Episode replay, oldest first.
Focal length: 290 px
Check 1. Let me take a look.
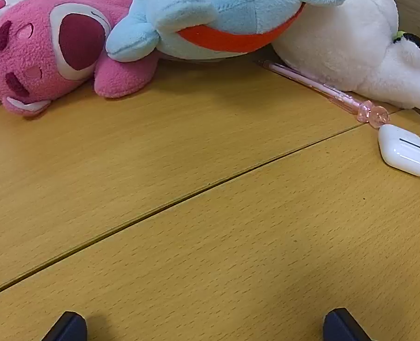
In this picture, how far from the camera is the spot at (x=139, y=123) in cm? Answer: 20.4
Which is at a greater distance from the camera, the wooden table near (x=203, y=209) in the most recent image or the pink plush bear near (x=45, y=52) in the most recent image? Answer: pink plush bear
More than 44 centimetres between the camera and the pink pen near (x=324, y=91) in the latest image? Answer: No
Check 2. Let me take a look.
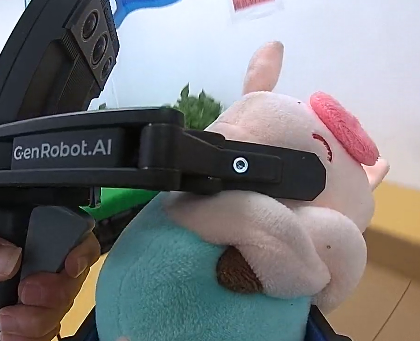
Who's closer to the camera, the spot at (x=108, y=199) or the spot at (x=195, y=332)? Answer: spot at (x=195, y=332)
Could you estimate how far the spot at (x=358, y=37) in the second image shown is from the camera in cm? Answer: 77.9
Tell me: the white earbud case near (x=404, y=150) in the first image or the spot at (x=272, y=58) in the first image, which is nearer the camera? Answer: white earbud case near (x=404, y=150) in the first image
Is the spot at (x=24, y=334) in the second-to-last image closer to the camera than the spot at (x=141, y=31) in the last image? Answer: Yes
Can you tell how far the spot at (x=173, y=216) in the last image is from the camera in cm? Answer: 9.5
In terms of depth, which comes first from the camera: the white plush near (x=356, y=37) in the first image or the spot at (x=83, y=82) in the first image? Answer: white plush near (x=356, y=37) in the first image
